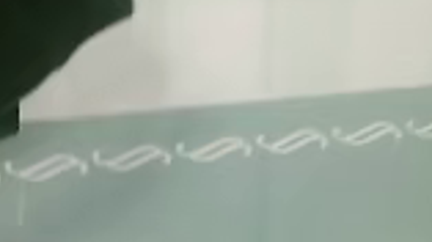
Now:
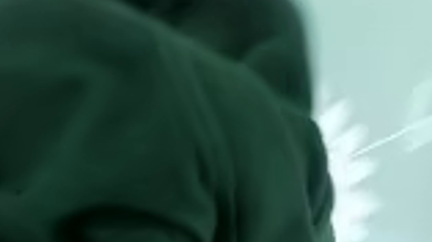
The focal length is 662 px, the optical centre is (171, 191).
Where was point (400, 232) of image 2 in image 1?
out of view
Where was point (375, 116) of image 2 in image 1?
out of view
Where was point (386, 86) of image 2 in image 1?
out of view
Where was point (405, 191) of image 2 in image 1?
out of view
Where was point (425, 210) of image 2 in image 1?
out of view
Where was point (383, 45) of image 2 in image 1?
out of view
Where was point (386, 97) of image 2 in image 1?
out of view
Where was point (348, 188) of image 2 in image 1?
out of view
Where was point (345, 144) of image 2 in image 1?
out of view
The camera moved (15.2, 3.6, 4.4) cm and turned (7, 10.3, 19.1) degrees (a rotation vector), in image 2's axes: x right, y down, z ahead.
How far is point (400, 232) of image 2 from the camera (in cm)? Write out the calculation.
Match in image 1: out of view, so can't triangulate
Depth ≈ 38.7 cm
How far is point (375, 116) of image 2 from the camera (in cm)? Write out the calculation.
Match in image 1: out of view, so can't triangulate
Depth ≈ 37.8 cm
